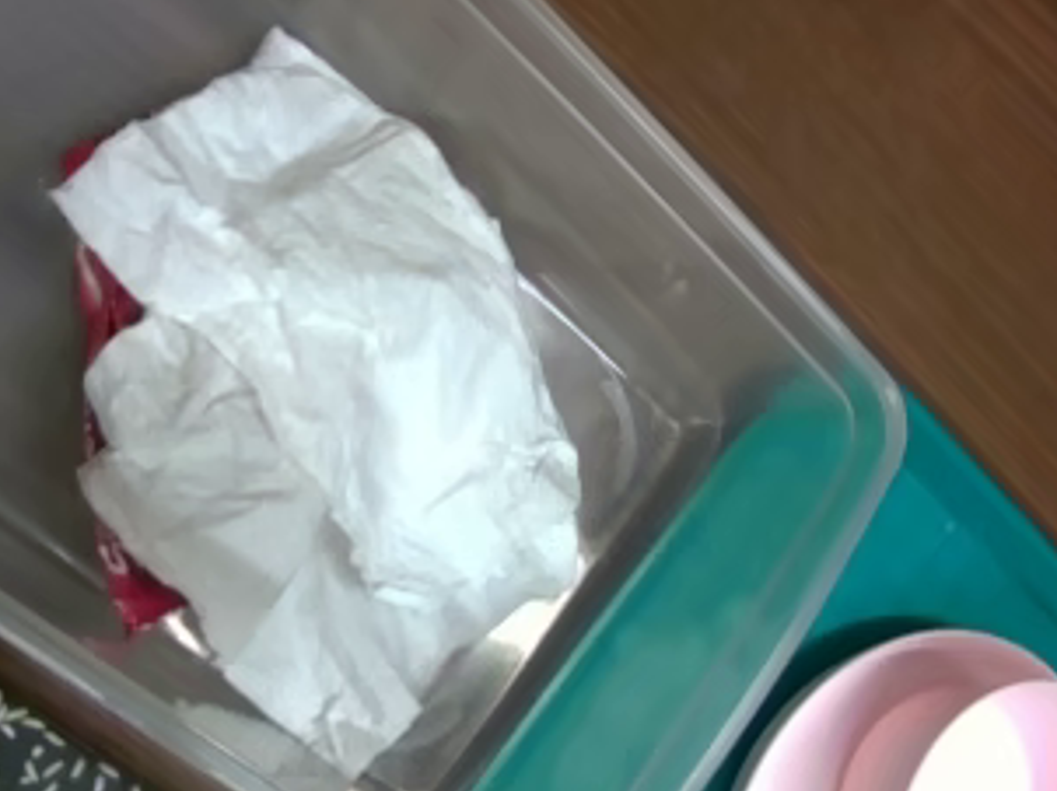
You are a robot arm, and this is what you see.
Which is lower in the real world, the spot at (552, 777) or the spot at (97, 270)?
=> the spot at (552, 777)
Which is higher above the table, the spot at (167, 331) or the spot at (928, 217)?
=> the spot at (167, 331)
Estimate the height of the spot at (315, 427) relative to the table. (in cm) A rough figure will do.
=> around 5 cm
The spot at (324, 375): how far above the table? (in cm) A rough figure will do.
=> around 6 cm
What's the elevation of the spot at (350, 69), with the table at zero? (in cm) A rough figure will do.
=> around 2 cm
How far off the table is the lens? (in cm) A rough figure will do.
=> around 35 cm
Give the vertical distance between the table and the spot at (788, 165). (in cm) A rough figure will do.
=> around 0 cm
